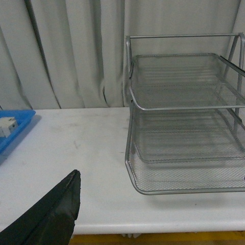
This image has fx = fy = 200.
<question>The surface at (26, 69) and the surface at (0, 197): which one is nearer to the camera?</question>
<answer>The surface at (0, 197) is closest.</answer>
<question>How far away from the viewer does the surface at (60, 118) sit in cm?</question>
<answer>Close to 71.6 cm.</answer>
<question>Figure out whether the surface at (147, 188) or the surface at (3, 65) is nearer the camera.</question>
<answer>I'd say the surface at (147, 188).</answer>
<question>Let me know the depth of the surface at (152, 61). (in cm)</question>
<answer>70.2 cm or so.</answer>
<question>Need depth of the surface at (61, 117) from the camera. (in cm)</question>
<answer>It's about 72.6 cm away.</answer>
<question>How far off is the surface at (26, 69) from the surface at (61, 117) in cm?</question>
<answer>19.3 cm</answer>
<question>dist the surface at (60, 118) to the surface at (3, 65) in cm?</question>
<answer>Somewhere around 26.2 cm.</answer>
